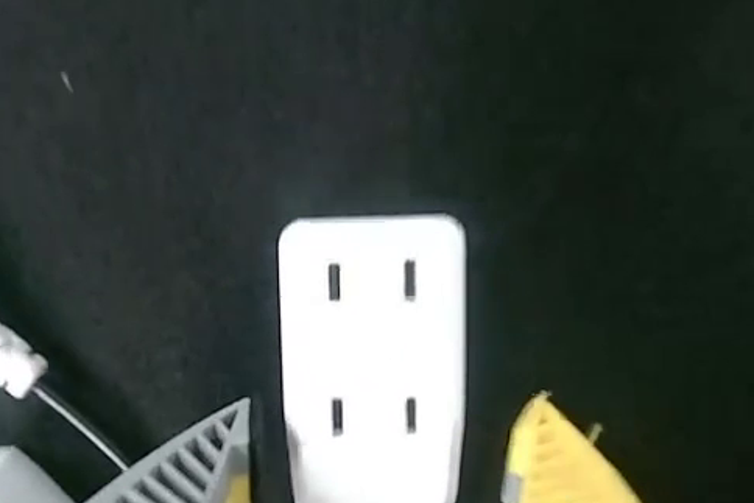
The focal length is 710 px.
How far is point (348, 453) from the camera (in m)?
0.122
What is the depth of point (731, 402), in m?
0.137
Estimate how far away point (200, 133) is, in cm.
13.4
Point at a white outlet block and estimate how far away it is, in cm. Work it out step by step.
Pixel: (373, 358)
Edges: (282, 381), (463, 381)
Apparent span = 463 − 282 = 181 px
Real span ≈ 3.1 cm
Depth = focal length × real span / apparent span = 710 × 3.1 / 181 = 12.2 cm
